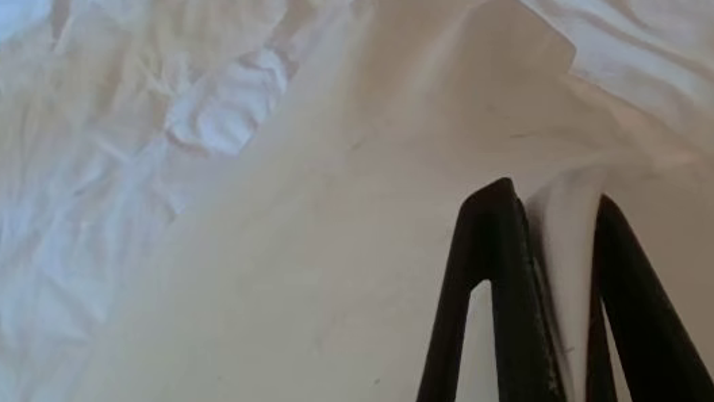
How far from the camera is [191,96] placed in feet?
2.747

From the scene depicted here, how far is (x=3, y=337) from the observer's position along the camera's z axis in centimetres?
71.9

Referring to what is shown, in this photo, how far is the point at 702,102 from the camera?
60.8cm

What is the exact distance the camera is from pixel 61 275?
2.429 ft

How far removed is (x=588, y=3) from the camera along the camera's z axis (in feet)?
2.353

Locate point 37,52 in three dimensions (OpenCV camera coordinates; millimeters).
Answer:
(-333, -156, 981)

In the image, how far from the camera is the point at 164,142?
80.7cm

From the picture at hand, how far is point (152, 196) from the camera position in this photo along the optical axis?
76.5cm

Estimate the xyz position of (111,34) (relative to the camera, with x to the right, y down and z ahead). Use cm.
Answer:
(-25.0, -17.2, 95.5)

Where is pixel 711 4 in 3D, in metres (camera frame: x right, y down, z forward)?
(0.282, -0.157, 0.666)

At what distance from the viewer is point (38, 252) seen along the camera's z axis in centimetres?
77.0

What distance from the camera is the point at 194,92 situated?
2.752 ft
